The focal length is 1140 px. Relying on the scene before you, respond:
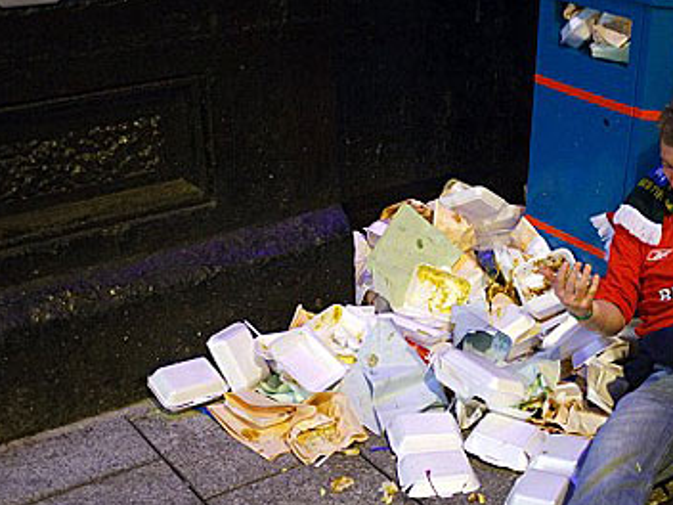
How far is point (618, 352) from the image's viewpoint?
4064 millimetres

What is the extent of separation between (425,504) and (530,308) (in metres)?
1.05

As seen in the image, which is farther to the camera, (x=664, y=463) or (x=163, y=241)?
(x=163, y=241)

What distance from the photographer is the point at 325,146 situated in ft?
14.0

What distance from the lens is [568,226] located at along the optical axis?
185 inches

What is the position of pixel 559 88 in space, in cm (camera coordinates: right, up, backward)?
(90, 66, -455)

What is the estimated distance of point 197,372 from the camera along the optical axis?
4.08 m

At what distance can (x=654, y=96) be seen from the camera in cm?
415

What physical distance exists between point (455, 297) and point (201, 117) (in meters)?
1.22

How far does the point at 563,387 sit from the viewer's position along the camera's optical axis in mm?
3998

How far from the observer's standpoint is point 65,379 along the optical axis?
389 centimetres

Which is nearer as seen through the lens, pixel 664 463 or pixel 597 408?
pixel 664 463

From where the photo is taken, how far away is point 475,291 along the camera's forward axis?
445 centimetres

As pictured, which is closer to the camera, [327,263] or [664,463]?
[664,463]

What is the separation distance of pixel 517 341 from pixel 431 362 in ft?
1.11

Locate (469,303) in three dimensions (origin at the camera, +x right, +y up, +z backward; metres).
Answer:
(0.52, -0.20, -4.40)

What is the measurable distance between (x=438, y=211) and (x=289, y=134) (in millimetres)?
908

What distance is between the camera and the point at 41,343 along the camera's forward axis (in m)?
3.78

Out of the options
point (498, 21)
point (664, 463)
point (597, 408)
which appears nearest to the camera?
point (664, 463)

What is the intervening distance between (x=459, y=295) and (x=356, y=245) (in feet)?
2.04

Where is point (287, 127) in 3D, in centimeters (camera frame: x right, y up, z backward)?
(-18, 45, -415)

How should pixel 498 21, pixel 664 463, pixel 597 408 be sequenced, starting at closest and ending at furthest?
pixel 664 463 → pixel 597 408 → pixel 498 21

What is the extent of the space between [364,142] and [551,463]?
1.96 metres
